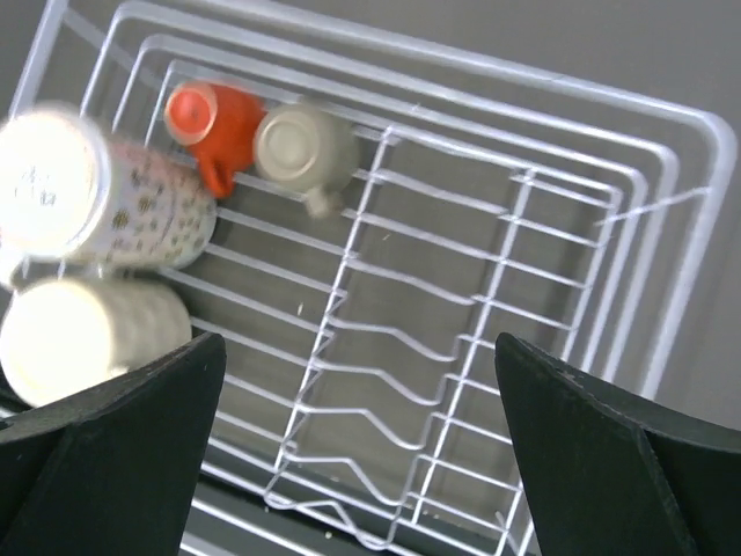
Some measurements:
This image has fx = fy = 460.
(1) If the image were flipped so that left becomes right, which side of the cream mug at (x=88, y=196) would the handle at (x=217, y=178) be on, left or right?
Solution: left
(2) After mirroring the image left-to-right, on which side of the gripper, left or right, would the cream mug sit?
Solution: right
